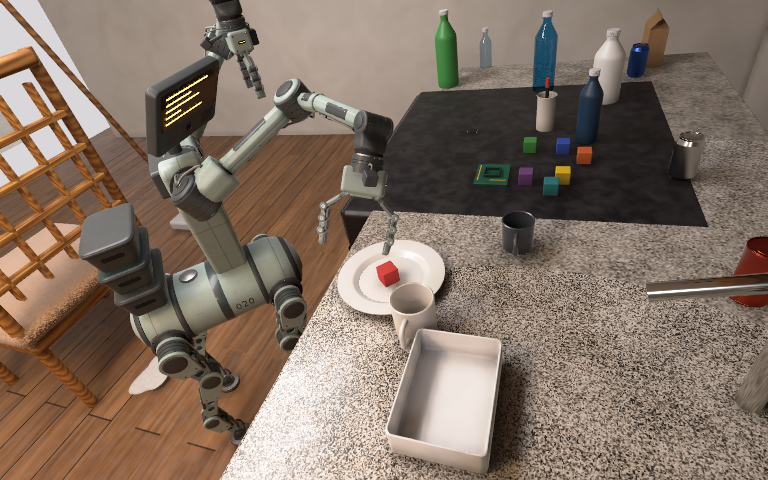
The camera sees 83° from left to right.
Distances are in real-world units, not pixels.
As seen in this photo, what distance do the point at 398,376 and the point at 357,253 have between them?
37.8cm

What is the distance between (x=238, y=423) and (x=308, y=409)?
105.3 centimetres

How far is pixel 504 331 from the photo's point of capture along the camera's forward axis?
2.873 ft

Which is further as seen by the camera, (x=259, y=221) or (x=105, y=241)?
(x=259, y=221)

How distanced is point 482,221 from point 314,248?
161.6 cm

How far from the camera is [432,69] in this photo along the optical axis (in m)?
3.31

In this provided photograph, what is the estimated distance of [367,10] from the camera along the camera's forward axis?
10.474 ft

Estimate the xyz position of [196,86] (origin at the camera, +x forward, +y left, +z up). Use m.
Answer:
(1.100, 0.474, 0.388)

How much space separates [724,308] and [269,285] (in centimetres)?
120.2

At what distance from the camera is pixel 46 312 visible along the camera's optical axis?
1.72 m

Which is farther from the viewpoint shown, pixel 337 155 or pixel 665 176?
pixel 337 155

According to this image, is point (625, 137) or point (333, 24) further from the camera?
point (333, 24)

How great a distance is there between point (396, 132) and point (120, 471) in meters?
1.71

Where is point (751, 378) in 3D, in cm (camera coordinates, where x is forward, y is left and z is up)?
(65.2, -55.1, -20.8)

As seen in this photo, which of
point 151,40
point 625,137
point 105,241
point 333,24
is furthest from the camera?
point 151,40

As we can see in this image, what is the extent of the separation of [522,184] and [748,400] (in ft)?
2.45

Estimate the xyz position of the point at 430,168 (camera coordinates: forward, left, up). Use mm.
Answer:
(1446, -155, 238)

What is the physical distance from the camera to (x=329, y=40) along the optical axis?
3421mm

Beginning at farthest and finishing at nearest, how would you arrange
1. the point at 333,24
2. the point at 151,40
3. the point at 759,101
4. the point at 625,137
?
the point at 151,40 → the point at 333,24 → the point at 759,101 → the point at 625,137

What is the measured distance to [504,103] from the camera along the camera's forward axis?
5.805 feet

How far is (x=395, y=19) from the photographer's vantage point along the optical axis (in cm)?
317.2

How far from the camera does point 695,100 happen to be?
152.4 centimetres

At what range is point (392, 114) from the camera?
3.65 metres
